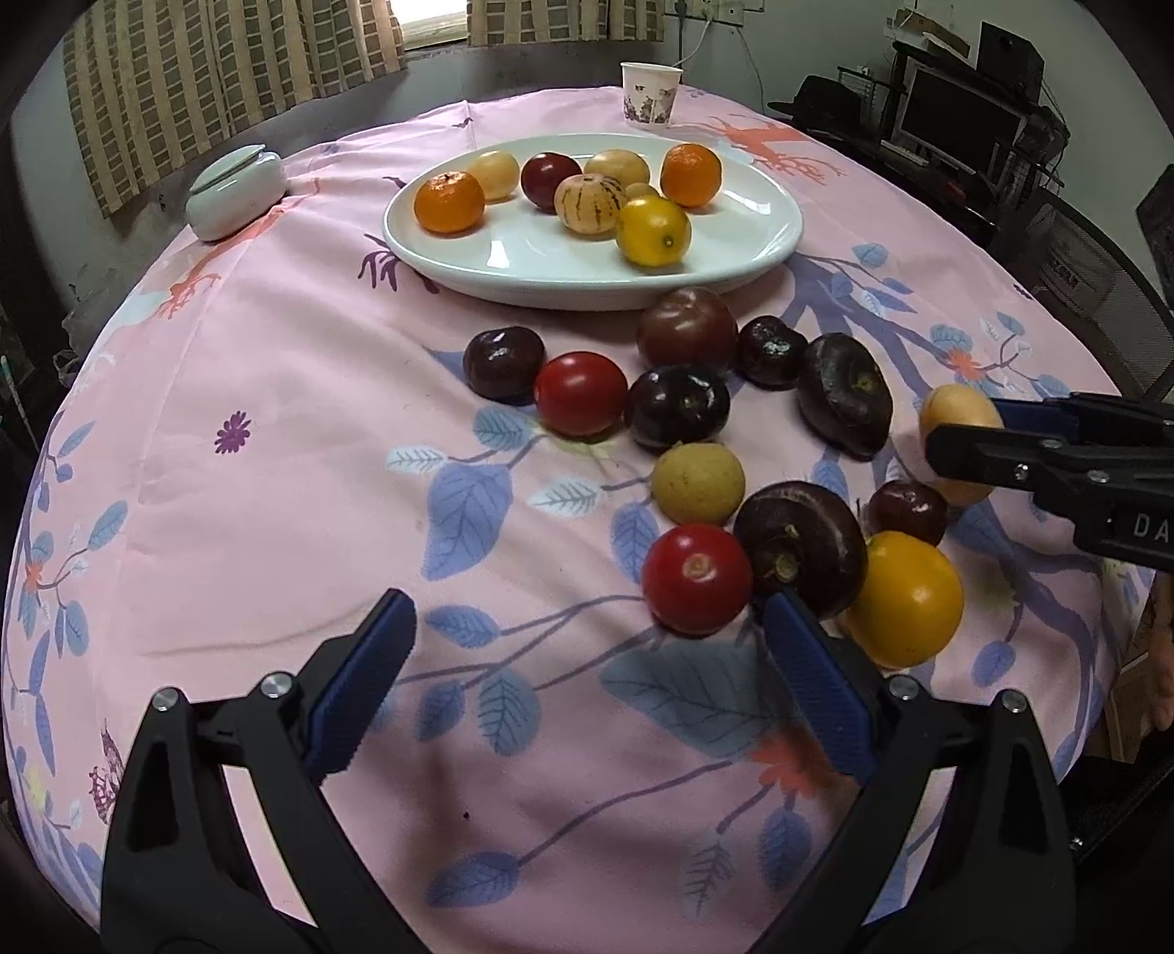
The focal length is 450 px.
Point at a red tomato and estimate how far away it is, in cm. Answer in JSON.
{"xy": [698, 577], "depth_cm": 10.6}
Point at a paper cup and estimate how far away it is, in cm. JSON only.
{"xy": [650, 84], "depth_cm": 36.3}
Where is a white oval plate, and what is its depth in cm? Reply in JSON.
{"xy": [519, 256], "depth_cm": 23.1}
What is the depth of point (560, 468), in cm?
15.5
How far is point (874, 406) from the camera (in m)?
0.15
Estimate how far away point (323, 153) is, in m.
0.47
